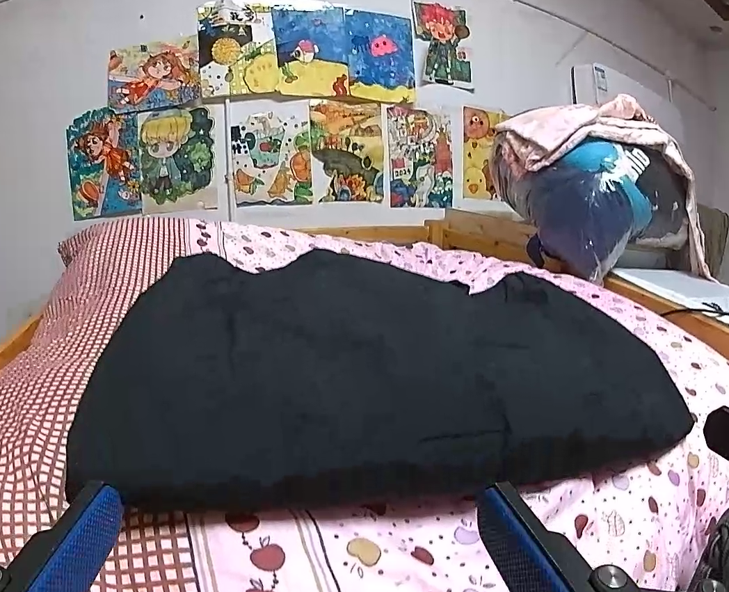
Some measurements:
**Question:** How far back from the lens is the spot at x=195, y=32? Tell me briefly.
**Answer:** In camera coordinates, the spot at x=195, y=32 has a depth of 117.4 centimetres.

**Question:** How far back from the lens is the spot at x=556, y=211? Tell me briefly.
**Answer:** In camera coordinates, the spot at x=556, y=211 has a depth of 88.4 centimetres.

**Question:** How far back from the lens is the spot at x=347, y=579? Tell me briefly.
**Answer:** In camera coordinates, the spot at x=347, y=579 has a depth of 20.5 centimetres.

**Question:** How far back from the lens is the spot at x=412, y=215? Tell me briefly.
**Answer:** In camera coordinates, the spot at x=412, y=215 has a depth of 158.9 centimetres.

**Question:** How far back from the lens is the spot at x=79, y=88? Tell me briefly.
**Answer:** In camera coordinates, the spot at x=79, y=88 has a depth of 109.0 centimetres.

